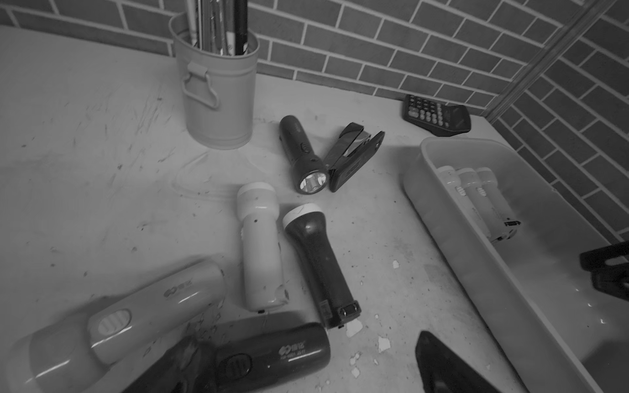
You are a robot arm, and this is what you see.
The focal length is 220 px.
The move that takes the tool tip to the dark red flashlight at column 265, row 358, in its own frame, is three centimetres to the left, seven centimetres down and four centimetres forward.
